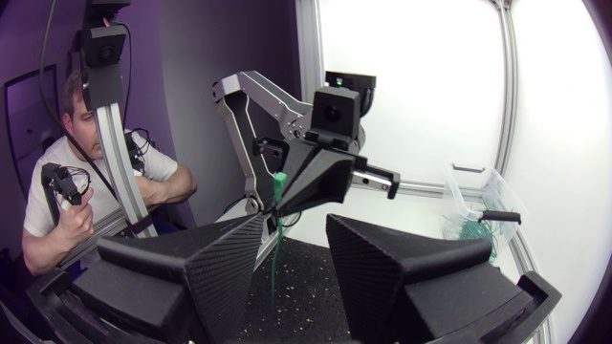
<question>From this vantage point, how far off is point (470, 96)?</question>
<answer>53.1 cm</answer>
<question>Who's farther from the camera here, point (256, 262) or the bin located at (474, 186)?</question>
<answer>The bin located at (474, 186)</answer>
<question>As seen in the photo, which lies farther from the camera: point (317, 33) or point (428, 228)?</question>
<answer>Point (317, 33)</answer>
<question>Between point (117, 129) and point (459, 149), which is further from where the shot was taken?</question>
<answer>Point (459, 149)</answer>
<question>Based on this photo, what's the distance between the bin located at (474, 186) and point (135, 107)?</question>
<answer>215.4 cm</answer>
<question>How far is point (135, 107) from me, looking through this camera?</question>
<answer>134.1 cm</answer>
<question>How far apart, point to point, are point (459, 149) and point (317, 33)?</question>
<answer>64.1 cm</answer>
